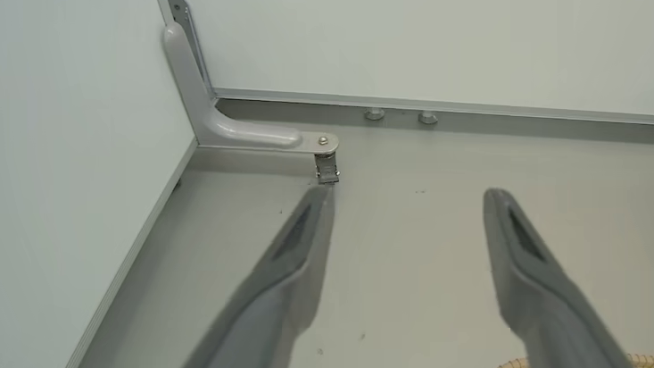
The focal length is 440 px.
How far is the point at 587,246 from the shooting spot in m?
0.634

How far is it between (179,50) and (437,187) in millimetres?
453

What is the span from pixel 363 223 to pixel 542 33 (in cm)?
43.0

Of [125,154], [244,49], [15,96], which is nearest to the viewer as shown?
[15,96]

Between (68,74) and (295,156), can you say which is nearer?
(68,74)

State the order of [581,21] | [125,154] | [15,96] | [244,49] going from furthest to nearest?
[244,49]
[581,21]
[125,154]
[15,96]

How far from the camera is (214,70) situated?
831mm

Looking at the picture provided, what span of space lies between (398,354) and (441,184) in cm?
33.2

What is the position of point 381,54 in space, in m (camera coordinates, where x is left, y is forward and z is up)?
(-0.095, 0.759, 0.222)

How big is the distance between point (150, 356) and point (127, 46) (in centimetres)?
38.0

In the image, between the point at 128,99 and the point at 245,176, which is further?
the point at 245,176

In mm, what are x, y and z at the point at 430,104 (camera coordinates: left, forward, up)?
(-195, 809, 148)

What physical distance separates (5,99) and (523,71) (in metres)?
0.705

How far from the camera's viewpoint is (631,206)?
2.258 feet

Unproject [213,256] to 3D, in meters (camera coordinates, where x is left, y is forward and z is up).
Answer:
(0.167, 0.679, -0.111)

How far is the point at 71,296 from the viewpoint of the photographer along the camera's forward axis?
473mm

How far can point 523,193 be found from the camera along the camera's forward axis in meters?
0.716

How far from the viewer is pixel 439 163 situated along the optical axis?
2.629 feet

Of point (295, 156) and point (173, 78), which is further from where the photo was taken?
point (295, 156)

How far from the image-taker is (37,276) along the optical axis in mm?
429

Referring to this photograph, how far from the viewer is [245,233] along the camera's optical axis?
0.710m

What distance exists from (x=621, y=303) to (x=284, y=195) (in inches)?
21.88

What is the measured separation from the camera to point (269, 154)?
83.8 centimetres
